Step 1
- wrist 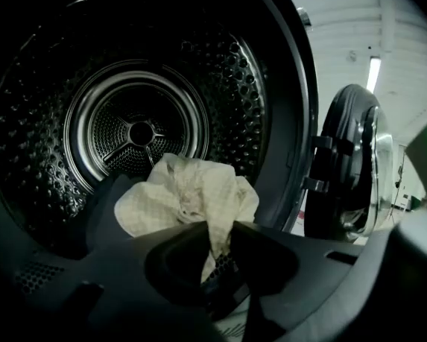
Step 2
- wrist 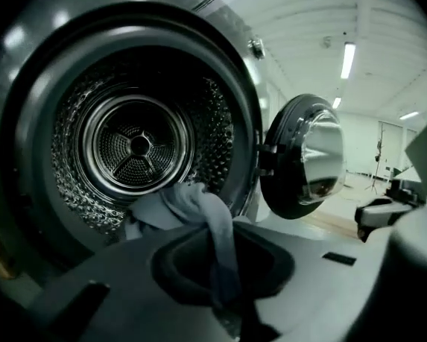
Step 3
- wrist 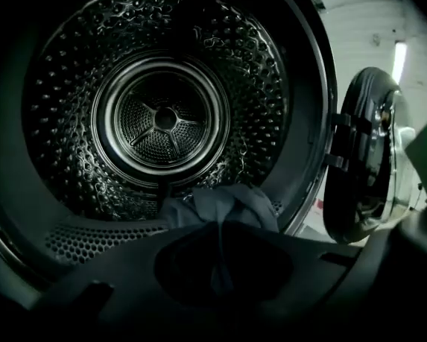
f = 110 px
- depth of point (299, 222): 157 millimetres
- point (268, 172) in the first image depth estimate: 184 millimetres
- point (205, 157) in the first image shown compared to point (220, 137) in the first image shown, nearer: point (220, 137) in the first image shown
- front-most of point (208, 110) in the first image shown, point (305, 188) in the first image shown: point (305, 188) in the first image shown
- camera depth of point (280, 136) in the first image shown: 161 millimetres
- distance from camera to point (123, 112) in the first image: 328 millimetres
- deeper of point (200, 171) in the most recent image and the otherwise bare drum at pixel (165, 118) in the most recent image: point (200, 171) in the most recent image
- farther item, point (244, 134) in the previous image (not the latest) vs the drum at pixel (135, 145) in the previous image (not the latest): the drum at pixel (135, 145) in the previous image (not the latest)
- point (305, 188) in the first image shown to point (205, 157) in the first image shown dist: 428 millimetres
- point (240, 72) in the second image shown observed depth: 183 millimetres
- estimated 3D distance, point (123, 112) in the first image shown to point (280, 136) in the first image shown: 506 millimetres
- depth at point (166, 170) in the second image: 602 millimetres
